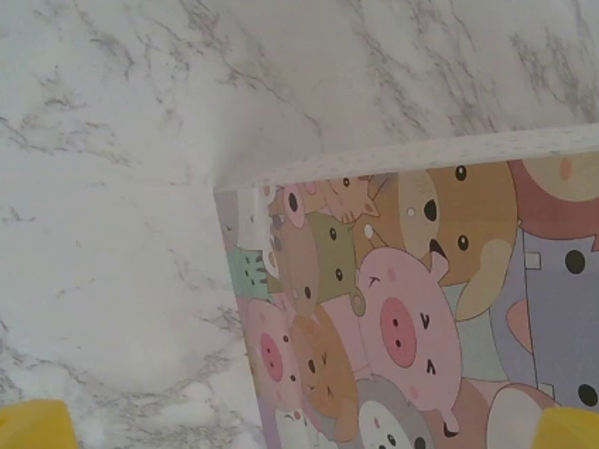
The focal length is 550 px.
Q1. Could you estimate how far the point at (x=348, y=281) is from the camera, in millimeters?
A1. About 231 mm

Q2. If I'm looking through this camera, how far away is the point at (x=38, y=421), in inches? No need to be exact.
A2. About 3 in

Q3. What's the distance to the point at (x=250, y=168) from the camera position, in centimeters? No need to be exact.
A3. About 35 cm

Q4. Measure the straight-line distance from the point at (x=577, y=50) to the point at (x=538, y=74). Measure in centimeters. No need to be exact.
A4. About 7 cm

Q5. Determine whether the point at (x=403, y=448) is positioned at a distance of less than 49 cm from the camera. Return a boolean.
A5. True

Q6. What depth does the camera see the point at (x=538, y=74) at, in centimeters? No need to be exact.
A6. About 51 cm

